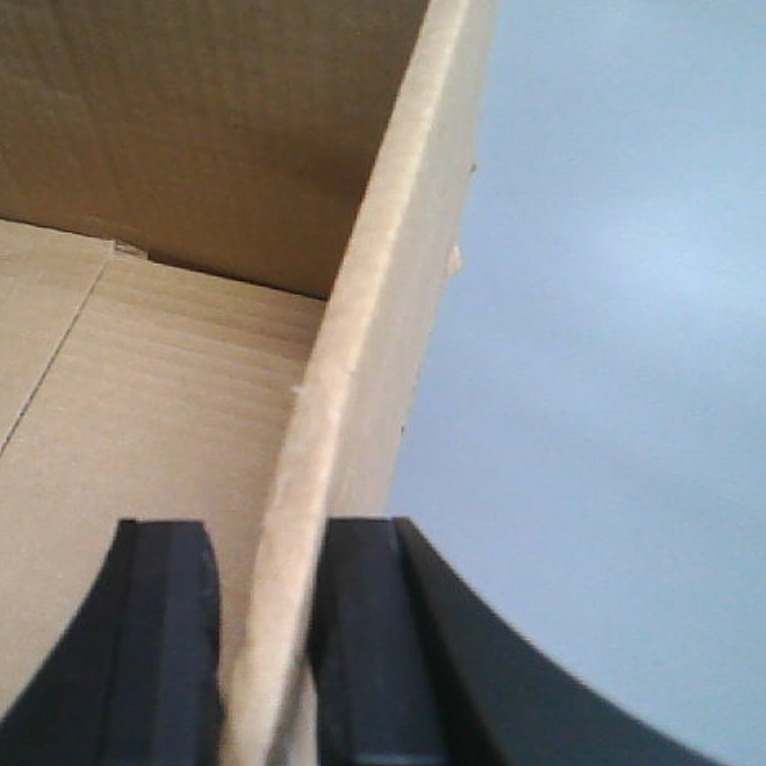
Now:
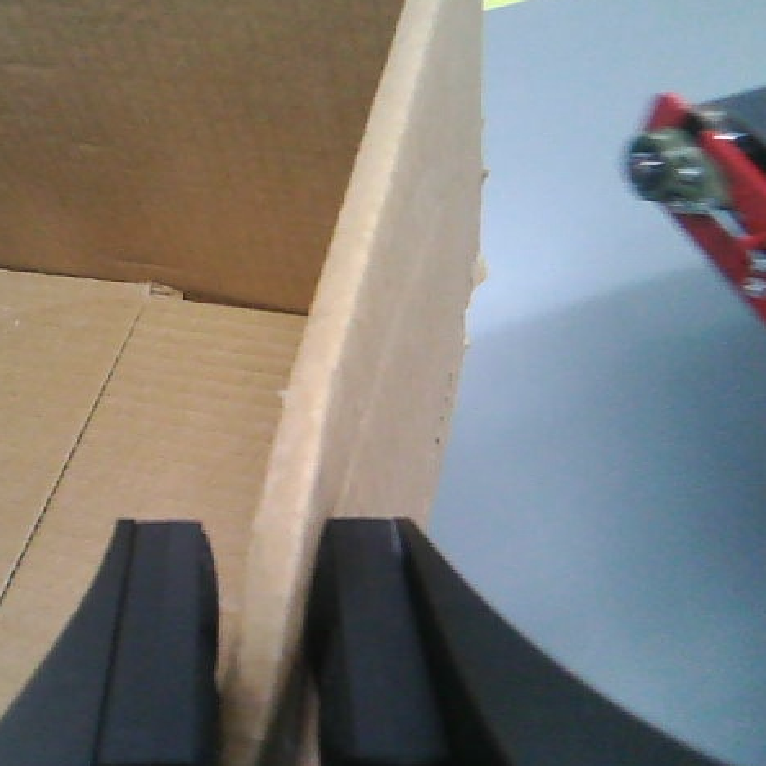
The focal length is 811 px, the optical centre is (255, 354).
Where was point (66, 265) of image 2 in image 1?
[28, 214]
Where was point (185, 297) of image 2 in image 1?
[150, 258]
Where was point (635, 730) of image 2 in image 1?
on the gripper
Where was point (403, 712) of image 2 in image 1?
on the gripper
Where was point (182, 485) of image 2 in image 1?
[140, 455]
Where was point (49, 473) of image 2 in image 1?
[0, 434]
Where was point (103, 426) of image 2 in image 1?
[60, 388]
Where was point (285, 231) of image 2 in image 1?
[266, 200]
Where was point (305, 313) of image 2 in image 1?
[278, 286]
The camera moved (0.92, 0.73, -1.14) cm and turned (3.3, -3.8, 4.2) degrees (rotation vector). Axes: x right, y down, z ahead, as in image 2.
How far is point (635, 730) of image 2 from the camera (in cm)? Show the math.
In image 1: it moves with the camera, so can't triangulate
Estimated depth ≈ 6.7 cm
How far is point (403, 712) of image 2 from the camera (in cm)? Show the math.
In image 1: it moves with the camera, so can't triangulate
Estimated depth ≈ 7.7 cm
